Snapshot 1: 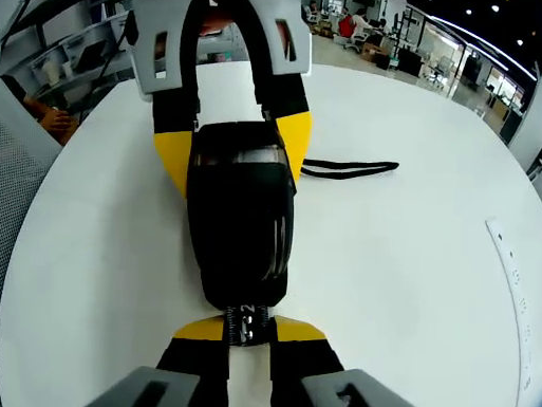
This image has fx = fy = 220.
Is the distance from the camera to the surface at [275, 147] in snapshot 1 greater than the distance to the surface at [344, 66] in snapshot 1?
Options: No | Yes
No
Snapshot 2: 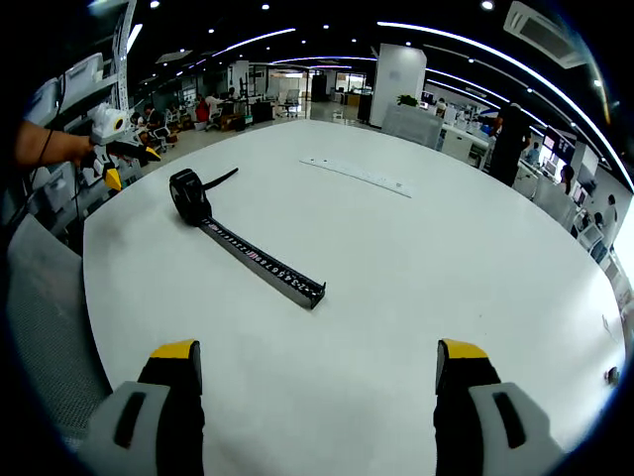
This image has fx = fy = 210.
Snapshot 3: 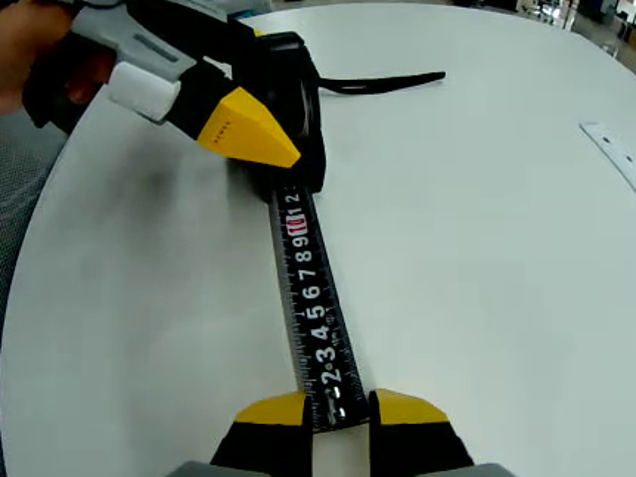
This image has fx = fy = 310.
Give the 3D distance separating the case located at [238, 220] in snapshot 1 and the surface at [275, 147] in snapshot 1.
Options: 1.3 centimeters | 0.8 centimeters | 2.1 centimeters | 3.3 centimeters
3.3 centimeters
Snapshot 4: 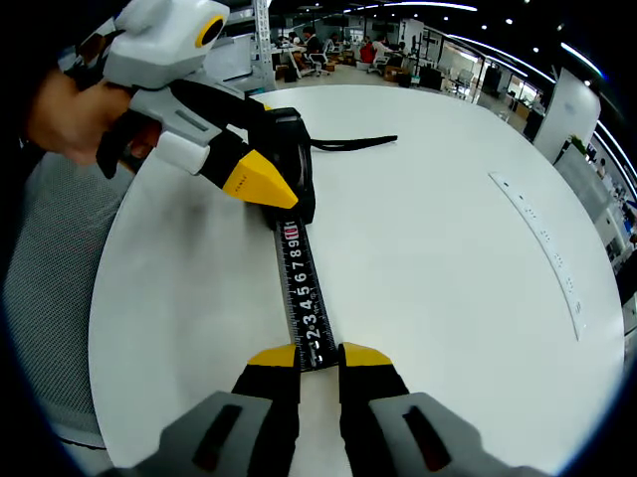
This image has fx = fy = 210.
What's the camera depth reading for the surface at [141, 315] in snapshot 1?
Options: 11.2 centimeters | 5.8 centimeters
11.2 centimeters
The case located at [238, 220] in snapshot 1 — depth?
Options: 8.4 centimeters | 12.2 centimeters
8.4 centimeters
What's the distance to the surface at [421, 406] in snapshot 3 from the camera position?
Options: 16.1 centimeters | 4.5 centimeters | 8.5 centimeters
8.5 centimeters
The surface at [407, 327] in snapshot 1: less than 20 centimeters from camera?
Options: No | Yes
Yes
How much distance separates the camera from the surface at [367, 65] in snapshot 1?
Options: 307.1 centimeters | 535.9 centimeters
307.1 centimeters
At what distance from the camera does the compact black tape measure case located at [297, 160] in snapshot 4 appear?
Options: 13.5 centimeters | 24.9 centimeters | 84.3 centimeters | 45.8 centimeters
13.5 centimeters
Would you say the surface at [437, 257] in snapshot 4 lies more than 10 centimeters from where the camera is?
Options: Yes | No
Yes
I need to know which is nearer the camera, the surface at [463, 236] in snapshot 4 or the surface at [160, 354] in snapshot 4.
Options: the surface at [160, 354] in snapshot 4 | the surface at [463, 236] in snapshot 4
the surface at [160, 354] in snapshot 4
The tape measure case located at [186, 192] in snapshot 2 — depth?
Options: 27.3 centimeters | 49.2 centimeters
27.3 centimeters
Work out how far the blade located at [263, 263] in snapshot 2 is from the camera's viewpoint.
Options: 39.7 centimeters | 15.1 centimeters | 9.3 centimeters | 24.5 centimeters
24.5 centimeters
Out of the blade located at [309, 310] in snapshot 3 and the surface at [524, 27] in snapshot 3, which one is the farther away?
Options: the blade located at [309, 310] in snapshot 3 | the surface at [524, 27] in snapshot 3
the surface at [524, 27] in snapshot 3
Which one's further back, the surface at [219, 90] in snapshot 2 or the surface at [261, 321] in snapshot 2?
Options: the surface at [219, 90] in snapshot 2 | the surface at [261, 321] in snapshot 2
the surface at [219, 90] in snapshot 2
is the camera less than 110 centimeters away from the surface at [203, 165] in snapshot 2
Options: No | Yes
Yes
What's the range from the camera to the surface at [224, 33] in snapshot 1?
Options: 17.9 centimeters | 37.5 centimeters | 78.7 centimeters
78.7 centimeters
